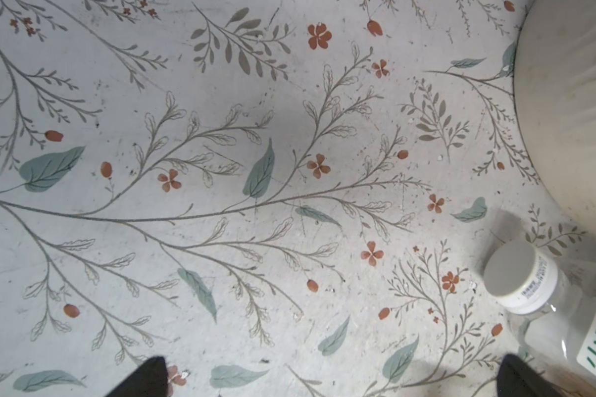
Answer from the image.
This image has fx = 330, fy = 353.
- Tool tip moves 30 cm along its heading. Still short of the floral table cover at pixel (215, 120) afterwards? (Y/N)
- N.
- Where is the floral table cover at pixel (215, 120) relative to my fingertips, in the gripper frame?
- 6.6 cm left, 3.1 cm up and 13.3 cm forward.
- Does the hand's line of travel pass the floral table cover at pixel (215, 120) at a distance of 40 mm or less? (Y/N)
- N.
